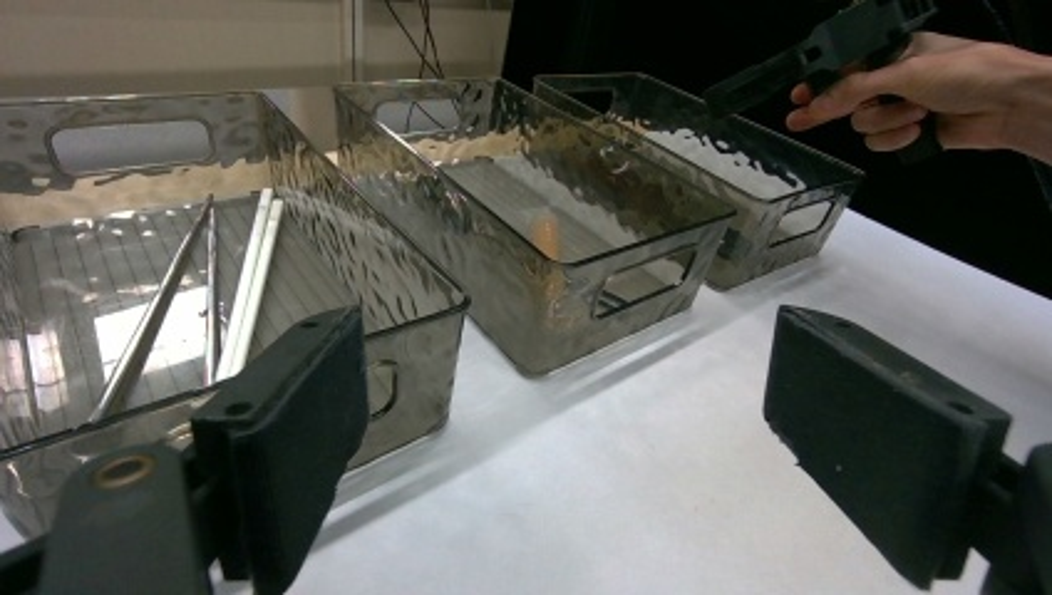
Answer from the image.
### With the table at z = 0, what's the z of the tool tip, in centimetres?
The drop is 13.7cm.

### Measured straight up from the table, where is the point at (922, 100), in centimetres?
It's 14.9cm up.

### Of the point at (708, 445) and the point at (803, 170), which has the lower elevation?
The point at (708, 445) is lower.

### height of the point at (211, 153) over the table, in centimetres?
It's 4.1cm up.

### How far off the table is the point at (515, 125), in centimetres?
It's 5.1cm up.

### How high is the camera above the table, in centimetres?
The camera is at 20.7cm.

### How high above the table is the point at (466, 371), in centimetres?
Its height is 0.0cm.

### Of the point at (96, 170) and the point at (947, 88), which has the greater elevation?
It's the point at (947, 88).

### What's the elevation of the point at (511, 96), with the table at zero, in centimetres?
Its height is 7.3cm.

